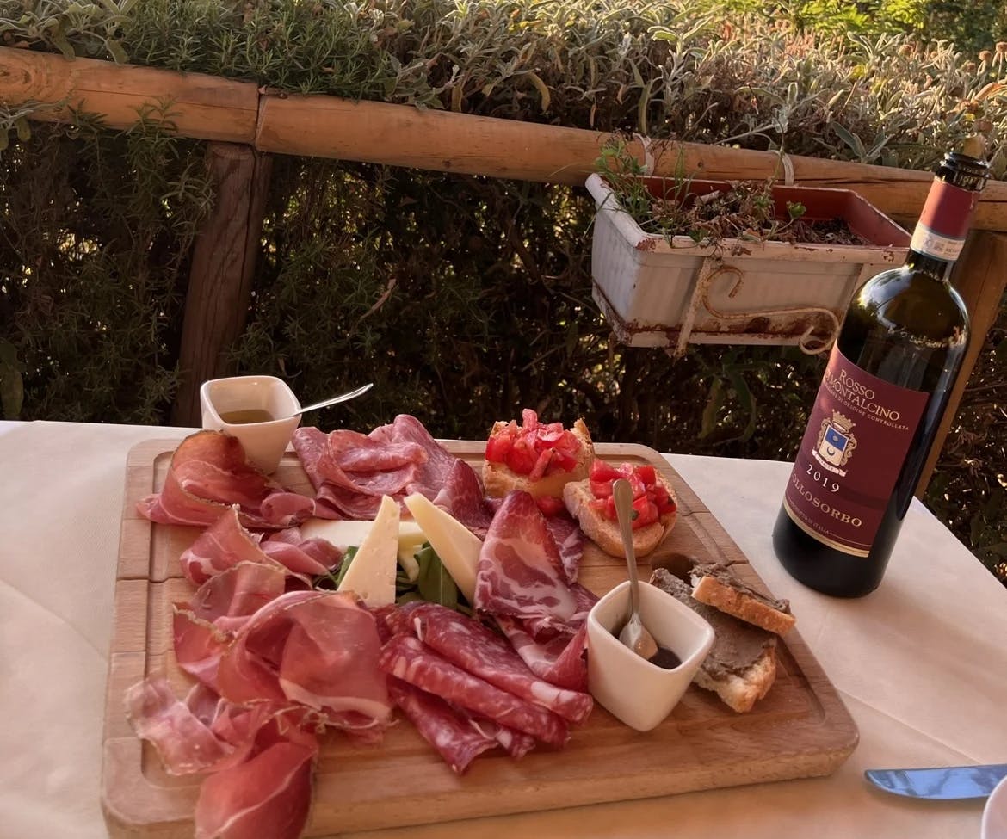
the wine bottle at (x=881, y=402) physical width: 81 millimetres
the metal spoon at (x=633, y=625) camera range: 874 millimetres
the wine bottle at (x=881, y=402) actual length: 307 millimetres
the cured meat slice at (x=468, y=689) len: 119 millimetres
